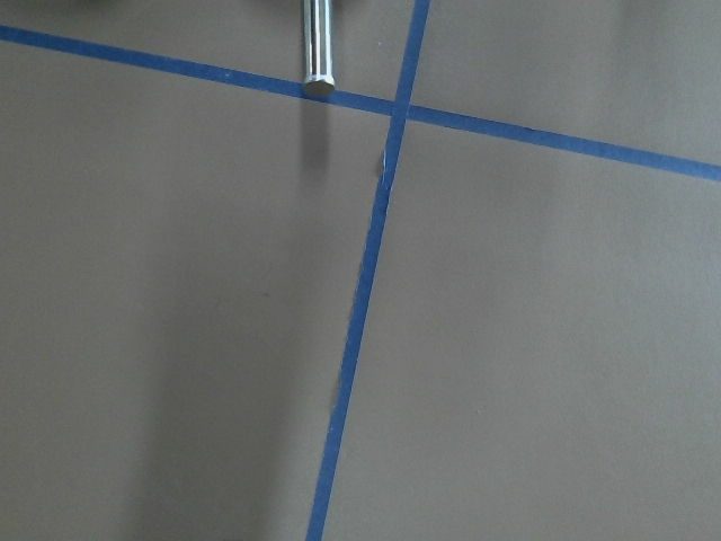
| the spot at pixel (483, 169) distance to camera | 352 mm. |
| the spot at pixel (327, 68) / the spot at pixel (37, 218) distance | 219 mm. |
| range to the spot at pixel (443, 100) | 354 mm. |
